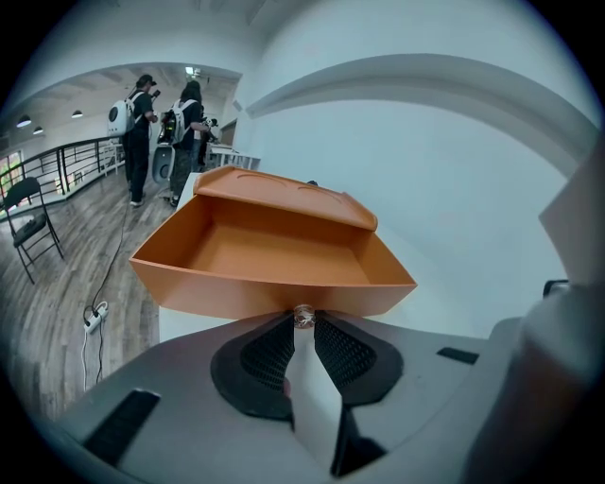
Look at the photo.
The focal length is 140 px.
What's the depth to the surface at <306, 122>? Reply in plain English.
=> Its depth is about 0.934 m.
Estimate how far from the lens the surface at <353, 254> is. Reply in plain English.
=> 0.238 m or so.
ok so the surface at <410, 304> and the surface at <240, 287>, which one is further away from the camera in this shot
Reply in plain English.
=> I think the surface at <410, 304>.
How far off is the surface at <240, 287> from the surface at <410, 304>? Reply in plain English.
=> Just about 0.242 m.
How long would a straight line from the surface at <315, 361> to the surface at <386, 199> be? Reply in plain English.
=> Close to 0.694 m.
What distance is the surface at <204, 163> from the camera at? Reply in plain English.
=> Looks like 3.465 m.
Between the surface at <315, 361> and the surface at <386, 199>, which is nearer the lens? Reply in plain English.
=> The surface at <315, 361>, by the look of it.
